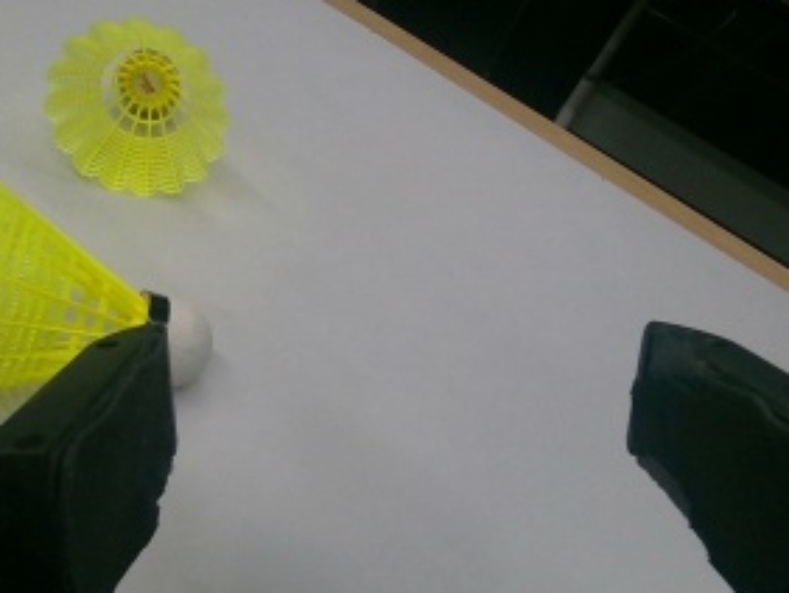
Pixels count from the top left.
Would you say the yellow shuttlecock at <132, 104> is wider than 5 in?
nope

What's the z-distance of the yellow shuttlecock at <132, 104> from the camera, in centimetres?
26 cm

